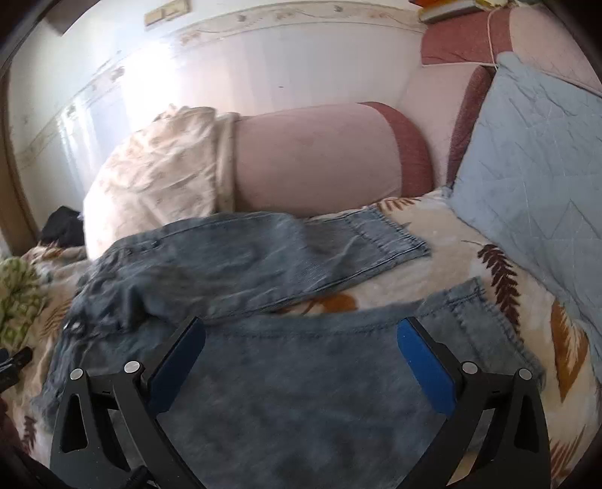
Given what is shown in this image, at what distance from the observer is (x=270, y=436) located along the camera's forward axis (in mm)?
141

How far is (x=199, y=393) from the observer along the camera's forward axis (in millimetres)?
175

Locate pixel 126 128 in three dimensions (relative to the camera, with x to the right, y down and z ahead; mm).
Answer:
(-611, -432, 558)

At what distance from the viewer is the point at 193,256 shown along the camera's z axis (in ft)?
1.089

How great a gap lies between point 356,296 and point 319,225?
0.551ft

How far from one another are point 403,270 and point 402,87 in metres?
0.678

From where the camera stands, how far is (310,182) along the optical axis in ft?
1.432

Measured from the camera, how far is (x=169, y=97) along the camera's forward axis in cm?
53.6

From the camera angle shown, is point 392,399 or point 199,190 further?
point 199,190

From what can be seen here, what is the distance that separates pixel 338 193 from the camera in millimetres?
447

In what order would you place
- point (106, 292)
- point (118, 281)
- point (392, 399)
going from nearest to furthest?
point (392, 399)
point (106, 292)
point (118, 281)

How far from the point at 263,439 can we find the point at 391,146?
1.729ft

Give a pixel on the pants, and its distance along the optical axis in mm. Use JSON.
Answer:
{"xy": [301, 376], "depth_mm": 186}

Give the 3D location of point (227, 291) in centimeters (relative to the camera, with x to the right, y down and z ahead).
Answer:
(-9.0, 5.0, 27.5)

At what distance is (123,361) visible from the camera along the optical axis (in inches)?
7.68

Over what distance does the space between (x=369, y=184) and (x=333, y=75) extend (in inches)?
16.66

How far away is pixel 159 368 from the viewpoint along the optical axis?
63 mm

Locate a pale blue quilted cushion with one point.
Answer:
(534, 169)

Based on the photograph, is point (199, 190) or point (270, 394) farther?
point (199, 190)
